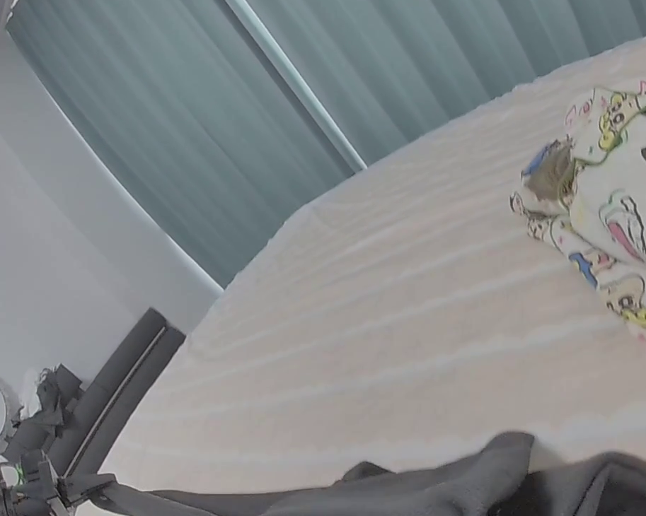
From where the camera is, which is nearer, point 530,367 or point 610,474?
point 610,474

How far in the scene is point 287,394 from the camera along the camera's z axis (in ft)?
1.35

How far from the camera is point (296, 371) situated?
44.1 centimetres

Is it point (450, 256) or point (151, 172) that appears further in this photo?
point (151, 172)

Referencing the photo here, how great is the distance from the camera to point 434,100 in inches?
56.37

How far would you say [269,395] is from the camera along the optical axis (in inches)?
17.56

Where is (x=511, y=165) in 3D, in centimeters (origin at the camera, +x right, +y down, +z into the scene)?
(26.2, -14.5, 48.7)

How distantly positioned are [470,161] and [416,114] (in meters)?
0.98

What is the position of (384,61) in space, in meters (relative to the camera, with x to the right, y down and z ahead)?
(0.201, -0.798, 1.440)

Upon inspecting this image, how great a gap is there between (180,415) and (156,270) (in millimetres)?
2116

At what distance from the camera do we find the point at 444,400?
23.1 cm

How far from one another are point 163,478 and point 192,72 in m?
1.85

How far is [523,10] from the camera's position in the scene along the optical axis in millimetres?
1086

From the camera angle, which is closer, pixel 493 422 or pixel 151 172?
pixel 493 422

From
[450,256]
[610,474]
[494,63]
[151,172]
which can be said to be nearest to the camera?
[610,474]

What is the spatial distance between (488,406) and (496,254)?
176 mm

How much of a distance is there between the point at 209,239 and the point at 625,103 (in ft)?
8.37

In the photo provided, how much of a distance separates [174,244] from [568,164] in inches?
107.22

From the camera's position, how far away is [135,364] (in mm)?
2287

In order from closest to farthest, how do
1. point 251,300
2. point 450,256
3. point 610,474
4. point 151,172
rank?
point 610,474 → point 450,256 → point 251,300 → point 151,172

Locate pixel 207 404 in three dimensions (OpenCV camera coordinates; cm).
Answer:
(-20.1, 22.9, 59.3)

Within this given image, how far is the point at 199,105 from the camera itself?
194.2 cm

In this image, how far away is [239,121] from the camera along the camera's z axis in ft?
6.28
